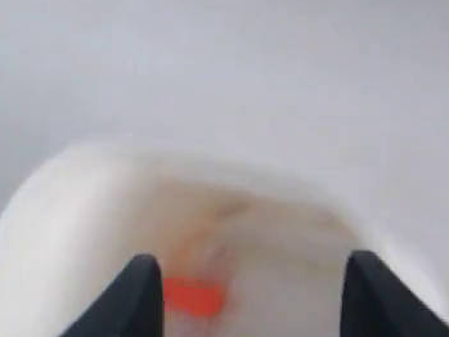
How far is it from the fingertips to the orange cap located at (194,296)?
about 24.3 cm

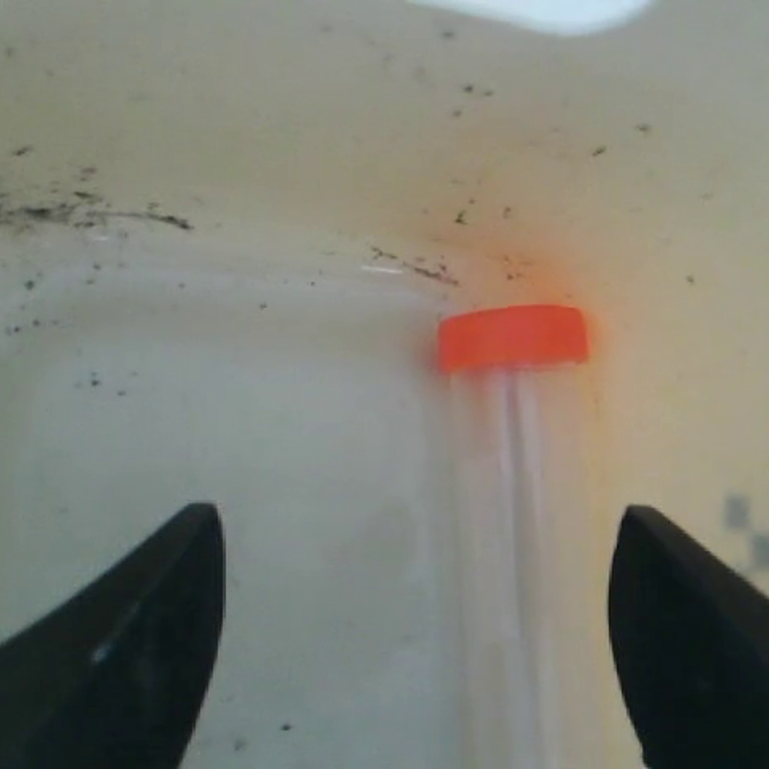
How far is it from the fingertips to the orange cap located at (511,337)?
about 7.5 cm

